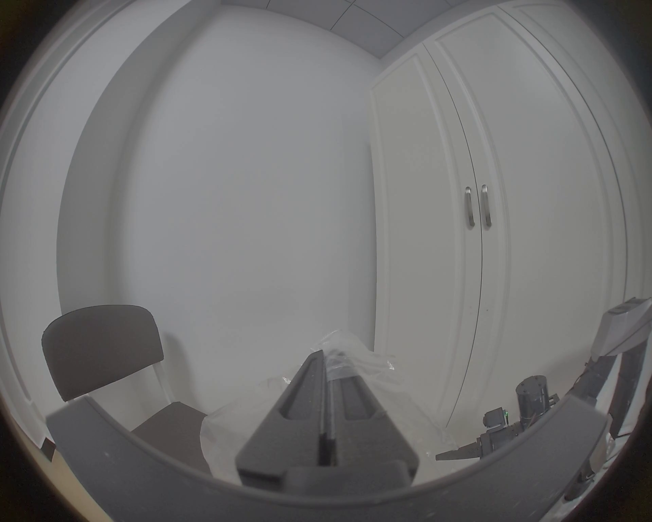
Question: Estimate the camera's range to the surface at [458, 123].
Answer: Approx. 35.2 centimeters.

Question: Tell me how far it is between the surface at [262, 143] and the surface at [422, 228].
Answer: Approx. 75.0 centimeters.

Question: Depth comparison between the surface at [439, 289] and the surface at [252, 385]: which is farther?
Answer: The surface at [252, 385].

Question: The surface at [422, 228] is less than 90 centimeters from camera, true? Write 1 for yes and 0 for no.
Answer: 1

